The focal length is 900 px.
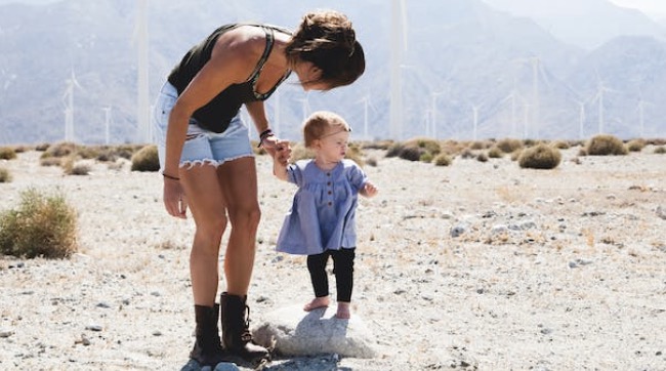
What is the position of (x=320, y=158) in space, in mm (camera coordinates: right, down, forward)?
(-72, -153, 5082)

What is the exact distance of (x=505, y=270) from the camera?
26.2 ft

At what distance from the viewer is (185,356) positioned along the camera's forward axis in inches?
198

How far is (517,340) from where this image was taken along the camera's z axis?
216 inches

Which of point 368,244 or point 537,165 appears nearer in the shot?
point 368,244

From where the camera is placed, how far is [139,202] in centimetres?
1462

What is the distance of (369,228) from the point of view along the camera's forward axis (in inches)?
435

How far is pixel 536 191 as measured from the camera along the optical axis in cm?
1561

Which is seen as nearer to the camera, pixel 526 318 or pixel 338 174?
pixel 338 174

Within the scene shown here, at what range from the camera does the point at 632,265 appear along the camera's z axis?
26.6ft

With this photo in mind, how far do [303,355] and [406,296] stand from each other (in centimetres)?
201

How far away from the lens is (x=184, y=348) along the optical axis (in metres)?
5.20

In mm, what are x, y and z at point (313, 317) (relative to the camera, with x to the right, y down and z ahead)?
(-113, 744, 5082)

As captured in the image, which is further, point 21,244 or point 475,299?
point 21,244

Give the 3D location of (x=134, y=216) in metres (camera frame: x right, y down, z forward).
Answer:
(-2.73, 0.43, 12.37)

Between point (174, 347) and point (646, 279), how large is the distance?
13.8 ft

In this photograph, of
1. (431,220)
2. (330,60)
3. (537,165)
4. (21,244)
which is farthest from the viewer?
(537,165)

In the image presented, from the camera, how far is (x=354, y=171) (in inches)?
201

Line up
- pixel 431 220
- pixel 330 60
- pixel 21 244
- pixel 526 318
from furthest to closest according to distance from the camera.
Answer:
pixel 431 220
pixel 21 244
pixel 526 318
pixel 330 60

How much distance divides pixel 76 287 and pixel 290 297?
1713mm

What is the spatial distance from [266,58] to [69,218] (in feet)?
17.0

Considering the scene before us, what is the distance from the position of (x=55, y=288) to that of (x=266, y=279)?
5.63 feet

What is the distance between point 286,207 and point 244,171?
29.4ft
